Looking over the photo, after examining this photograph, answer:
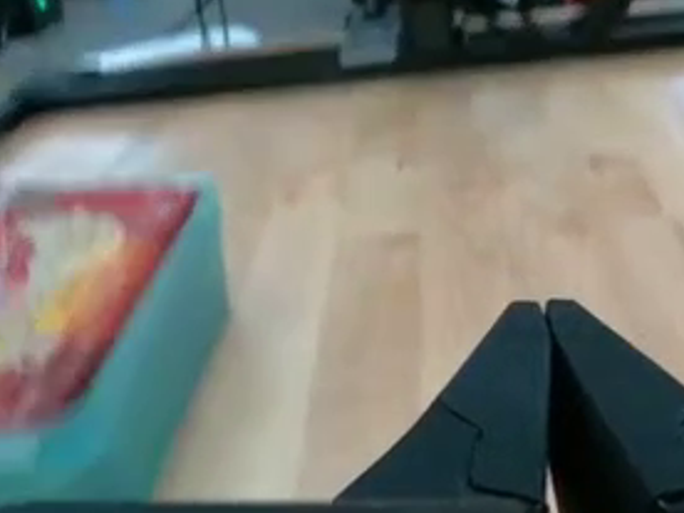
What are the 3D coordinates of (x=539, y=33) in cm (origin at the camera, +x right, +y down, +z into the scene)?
(17.4, -19.7, 68.1)

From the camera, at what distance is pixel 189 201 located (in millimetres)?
381

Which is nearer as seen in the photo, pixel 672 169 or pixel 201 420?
pixel 201 420

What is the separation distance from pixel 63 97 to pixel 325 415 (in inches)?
20.34

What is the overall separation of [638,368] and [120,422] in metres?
0.243

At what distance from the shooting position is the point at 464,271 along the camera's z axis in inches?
16.45

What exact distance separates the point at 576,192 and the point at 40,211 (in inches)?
11.31

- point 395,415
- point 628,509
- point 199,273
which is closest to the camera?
point 628,509

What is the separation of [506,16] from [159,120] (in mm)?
323

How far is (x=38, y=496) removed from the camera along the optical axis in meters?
0.276

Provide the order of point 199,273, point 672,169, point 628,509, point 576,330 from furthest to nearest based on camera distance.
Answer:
1. point 672,169
2. point 199,273
3. point 576,330
4. point 628,509

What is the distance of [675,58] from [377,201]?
0.330 meters

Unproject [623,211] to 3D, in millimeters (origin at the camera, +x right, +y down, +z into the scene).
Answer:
(162, -25, 442)

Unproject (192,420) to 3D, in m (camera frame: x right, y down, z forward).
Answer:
(-0.061, 0.068, 0.357)

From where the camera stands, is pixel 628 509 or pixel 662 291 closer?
pixel 628 509

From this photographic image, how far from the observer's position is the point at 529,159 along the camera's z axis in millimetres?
523

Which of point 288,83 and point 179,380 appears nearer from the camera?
point 179,380

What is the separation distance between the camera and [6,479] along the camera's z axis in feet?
0.894

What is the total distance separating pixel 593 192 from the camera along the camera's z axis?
0.466 meters

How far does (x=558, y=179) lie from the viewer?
19.28 inches

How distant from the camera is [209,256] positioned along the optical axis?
1.288 feet

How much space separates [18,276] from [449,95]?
39.7cm

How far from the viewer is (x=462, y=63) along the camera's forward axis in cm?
69.3
